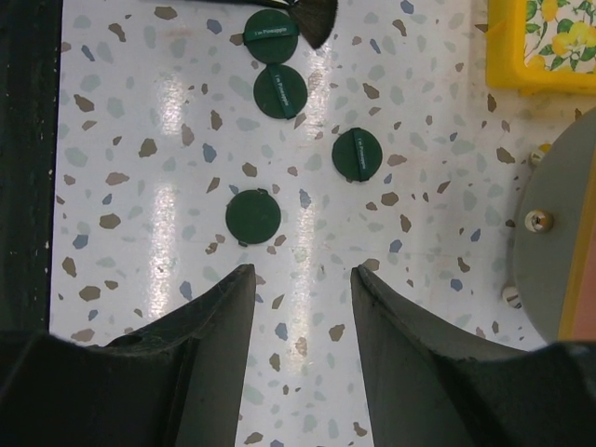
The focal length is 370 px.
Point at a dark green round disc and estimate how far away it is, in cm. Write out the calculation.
Position in the image: (253, 214)
Opposite edges: (228, 228), (277, 204)
Size in pixels = √((277 - 228)² + (228 - 204)²) = 55 px
True size ≈ 5.2 cm
Distance from the camera = focal length × true size / size in pixels = 370 × 5.2 / 55 = 35.0 cm
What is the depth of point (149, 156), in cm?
34.6
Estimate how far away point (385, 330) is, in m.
0.088
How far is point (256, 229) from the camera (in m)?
0.358
